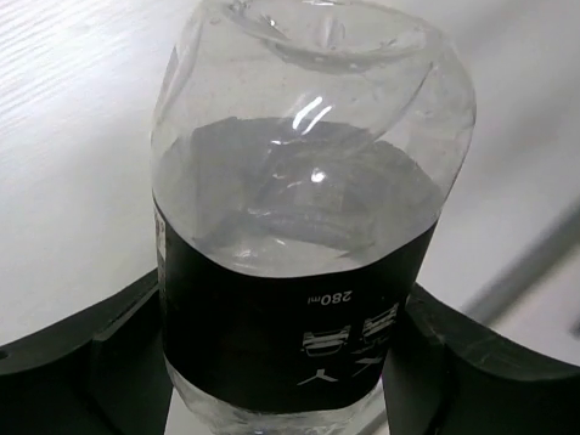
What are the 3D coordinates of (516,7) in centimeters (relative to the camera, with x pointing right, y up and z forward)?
(20.3, 18.8, 42.2)

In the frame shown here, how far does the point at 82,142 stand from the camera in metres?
0.306

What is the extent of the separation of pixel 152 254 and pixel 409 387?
10.08 inches

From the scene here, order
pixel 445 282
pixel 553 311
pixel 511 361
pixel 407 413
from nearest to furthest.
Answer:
1. pixel 511 361
2. pixel 407 413
3. pixel 445 282
4. pixel 553 311

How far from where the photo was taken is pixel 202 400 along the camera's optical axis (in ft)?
0.378

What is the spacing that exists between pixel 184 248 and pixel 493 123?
0.398 metres

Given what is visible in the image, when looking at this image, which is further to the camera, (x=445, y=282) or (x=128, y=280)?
(x=445, y=282)

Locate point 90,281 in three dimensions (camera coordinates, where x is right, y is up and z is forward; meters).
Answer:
(-0.131, -0.042, 0.315)

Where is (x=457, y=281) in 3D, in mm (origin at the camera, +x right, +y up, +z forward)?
(150, -57, 424)

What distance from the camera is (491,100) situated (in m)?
0.422

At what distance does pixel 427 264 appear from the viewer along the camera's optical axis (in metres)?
0.411

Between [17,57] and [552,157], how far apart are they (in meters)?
0.451

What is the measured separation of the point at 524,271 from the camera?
45.3cm

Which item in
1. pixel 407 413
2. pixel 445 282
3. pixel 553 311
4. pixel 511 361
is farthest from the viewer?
pixel 553 311

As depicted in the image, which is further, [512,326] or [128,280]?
[512,326]

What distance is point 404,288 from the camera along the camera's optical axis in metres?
0.107

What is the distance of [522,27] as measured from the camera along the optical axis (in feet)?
1.401

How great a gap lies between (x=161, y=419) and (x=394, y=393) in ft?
0.197

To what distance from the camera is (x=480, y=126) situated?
0.419 m

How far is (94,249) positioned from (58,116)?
3.45 inches

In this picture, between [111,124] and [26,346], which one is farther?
[111,124]

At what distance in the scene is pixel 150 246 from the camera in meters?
0.328

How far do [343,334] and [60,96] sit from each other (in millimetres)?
273
